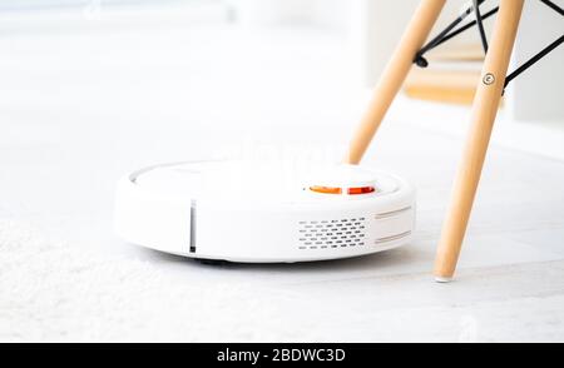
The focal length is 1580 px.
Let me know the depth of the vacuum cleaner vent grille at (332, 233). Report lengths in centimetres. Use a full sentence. Looking through the camera, the vacuum cleaner vent grille at (332, 233) is about 176.8 cm away.
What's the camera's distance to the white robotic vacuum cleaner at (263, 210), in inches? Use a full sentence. Looking through the camera, the white robotic vacuum cleaner at (263, 210) is about 68.8 in away.
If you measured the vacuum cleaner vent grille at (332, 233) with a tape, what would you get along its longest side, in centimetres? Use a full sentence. The physical length of the vacuum cleaner vent grille at (332, 233) comes to roughly 7.5 cm.
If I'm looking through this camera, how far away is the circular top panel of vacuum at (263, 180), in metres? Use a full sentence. The depth of the circular top panel of vacuum at (263, 180) is 1.864 m.
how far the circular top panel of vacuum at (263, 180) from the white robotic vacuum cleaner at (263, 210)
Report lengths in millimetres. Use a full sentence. The vector from the circular top panel of vacuum at (263, 180) to the white robotic vacuum cleaner at (263, 210) has a length of 121 mm.
